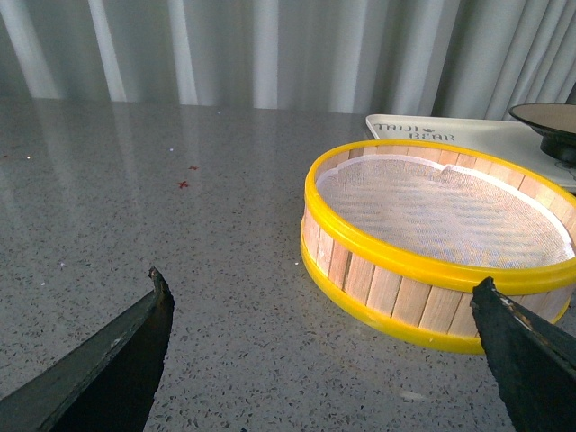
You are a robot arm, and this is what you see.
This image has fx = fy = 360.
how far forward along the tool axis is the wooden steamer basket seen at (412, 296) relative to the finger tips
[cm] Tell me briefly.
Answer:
Estimated 8.9 centimetres.
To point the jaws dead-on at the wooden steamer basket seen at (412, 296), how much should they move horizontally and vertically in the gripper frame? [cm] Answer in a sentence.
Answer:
Shift 6.8 centimetres to the right and 8.0 centimetres down.
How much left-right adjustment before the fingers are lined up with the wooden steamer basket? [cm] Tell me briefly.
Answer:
6.8 centimetres to the right or so.
